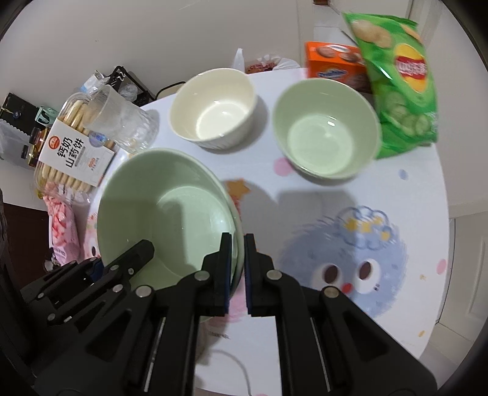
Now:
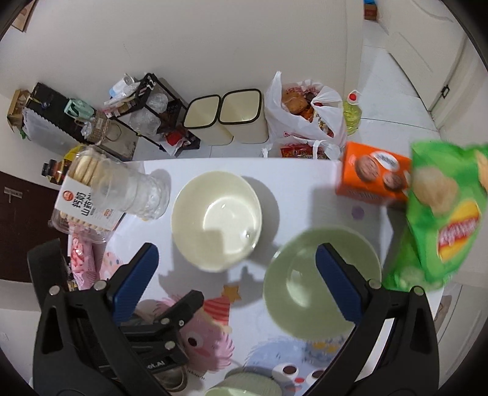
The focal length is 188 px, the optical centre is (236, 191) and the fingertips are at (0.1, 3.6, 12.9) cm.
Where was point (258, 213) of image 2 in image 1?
[249, 102]
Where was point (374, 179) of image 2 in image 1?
[333, 56]
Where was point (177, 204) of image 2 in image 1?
[173, 106]
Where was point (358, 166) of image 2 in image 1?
[318, 51]
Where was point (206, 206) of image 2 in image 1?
[198, 114]
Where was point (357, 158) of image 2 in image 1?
[316, 47]
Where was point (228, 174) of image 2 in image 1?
[220, 70]
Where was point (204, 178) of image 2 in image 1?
[197, 80]
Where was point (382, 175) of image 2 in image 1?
[338, 54]
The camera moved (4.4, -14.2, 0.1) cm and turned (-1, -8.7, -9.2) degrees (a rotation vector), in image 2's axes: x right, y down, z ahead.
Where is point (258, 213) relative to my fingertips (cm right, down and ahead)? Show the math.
Same point in image 1: (249, 102)
Lens distortion: too large to triangulate
Depth ≈ 19.6 cm
Right of the camera = (x - centre x) · depth / focal length = (258 - 236) · 19.6 / 188 = 2.3 cm
Down from the camera = (y - centre y) · depth / focal length = (213 - 191) · 19.6 / 188 = 2.3 cm
From the fingertips = (right, down, depth) - fingertips = (2.3, 2.3, 19.6) - (0.1, 3.6, 12.9) = (2.2, -1.3, 6.7) cm
Is that point where the fingertips would close? no
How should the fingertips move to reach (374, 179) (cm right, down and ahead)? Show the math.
Same point in image 1: (333, 56)
Lens distortion: too large to triangulate
Depth ≈ 14.5 cm
Right of the camera ≈ 13.3 cm
Down from the camera ≈ -1.1 cm
From the fingertips = (right, down, depth) - fingertips = (13.3, -1.1, 14.5) - (0.1, 3.6, 12.9) = (13.2, -4.7, 1.6) cm
Is that point where the fingertips would close? no
